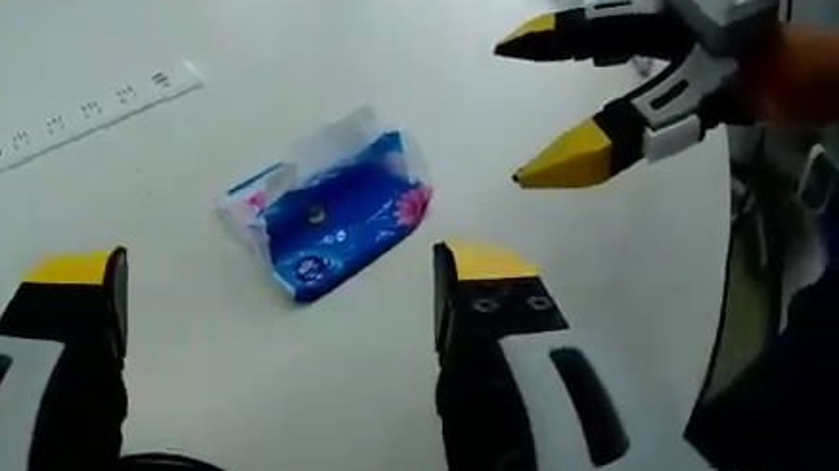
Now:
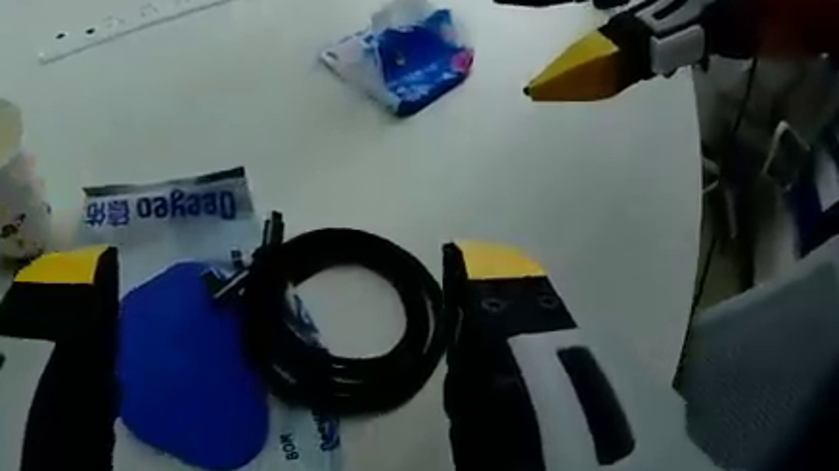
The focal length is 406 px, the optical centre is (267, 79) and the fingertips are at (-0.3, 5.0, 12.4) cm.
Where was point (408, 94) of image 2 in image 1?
[314, 275]
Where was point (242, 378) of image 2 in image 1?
out of view
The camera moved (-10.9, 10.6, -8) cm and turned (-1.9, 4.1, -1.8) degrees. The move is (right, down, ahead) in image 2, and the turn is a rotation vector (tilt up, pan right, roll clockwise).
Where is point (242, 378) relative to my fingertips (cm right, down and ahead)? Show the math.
Same point in image 1: out of view, so can't triangulate
Estimated depth ≈ 14.8 cm
Right of the camera ≈ -1.1 cm
Down from the camera ≈ 13.6 cm
From the fingertips = (right, down, depth) - fingertips = (-1.1, 13.6, 14.8) - (-0.3, 5.0, 12.4) = (-0.8, 8.6, 2.4) cm
Is that point where the fingertips would close? no
